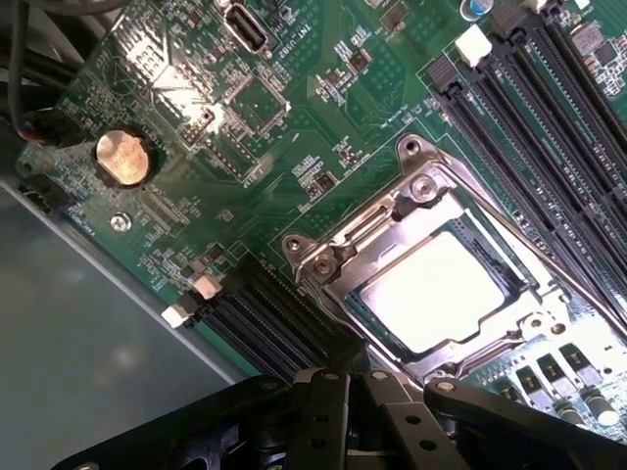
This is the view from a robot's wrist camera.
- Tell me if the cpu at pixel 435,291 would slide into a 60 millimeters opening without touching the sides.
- yes
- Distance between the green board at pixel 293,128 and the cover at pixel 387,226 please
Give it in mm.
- roughly 47 millimeters
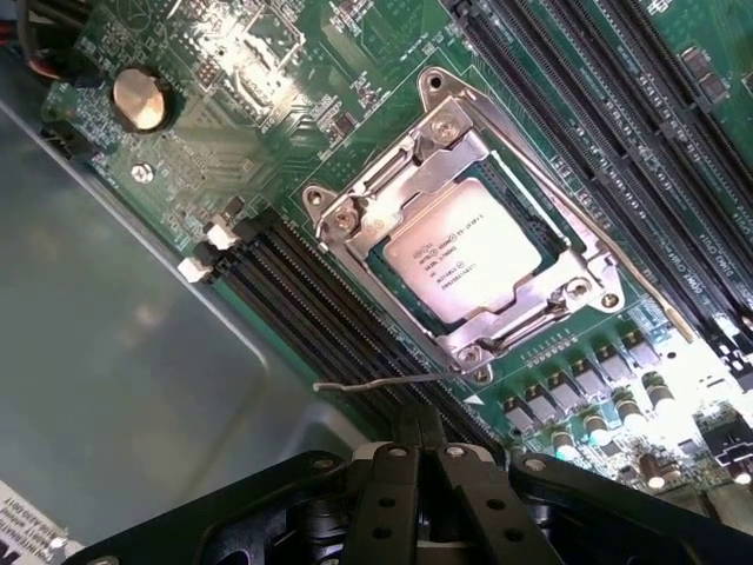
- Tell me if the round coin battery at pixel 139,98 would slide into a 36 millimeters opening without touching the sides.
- yes
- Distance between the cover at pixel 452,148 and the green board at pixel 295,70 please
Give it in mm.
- roughly 57 millimeters
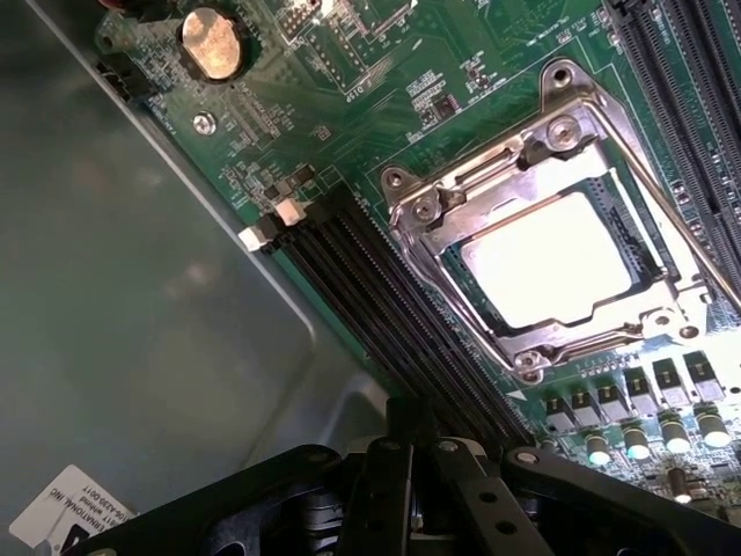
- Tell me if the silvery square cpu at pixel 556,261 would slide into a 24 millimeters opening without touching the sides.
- no
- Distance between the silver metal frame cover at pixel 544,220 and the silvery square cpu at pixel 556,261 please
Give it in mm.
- roughly 14 millimeters
